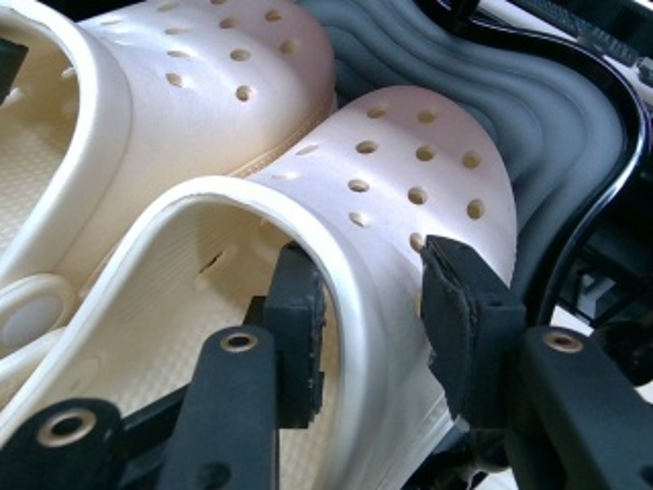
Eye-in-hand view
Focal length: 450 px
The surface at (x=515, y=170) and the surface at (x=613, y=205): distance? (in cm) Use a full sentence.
The vector from the surface at (x=515, y=170) to the surface at (x=613, y=205) has a length of 5 cm.

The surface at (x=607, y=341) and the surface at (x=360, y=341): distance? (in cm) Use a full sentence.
The vector from the surface at (x=607, y=341) to the surface at (x=360, y=341) has a length of 6 cm.

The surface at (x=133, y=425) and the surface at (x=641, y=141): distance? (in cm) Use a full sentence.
The vector from the surface at (x=133, y=425) to the surface at (x=641, y=141) has a length of 30 cm.

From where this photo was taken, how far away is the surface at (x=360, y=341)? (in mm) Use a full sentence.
From where the picture was taken, the surface at (x=360, y=341) is about 89 mm away.

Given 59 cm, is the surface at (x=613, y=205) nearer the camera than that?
Yes

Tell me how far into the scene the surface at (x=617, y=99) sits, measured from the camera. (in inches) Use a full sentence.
The surface at (x=617, y=99) lies at roughly 10 in from the camera.

